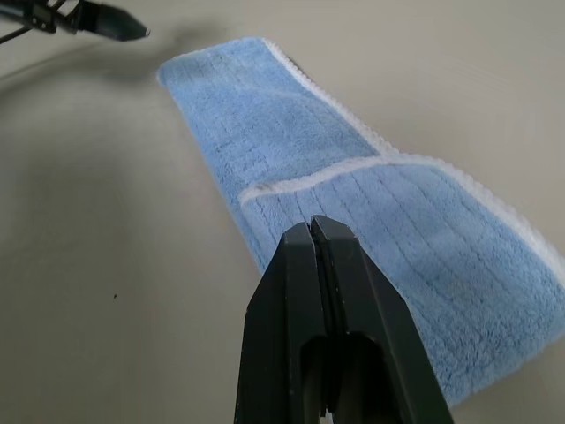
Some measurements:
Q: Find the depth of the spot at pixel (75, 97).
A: 36.1 cm
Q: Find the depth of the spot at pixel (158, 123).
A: 31.2 cm
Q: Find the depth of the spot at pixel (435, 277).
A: 18.0 cm
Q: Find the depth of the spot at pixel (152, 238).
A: 23.8 cm
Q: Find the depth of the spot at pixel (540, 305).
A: 16.4 cm
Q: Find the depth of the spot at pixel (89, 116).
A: 33.7 cm
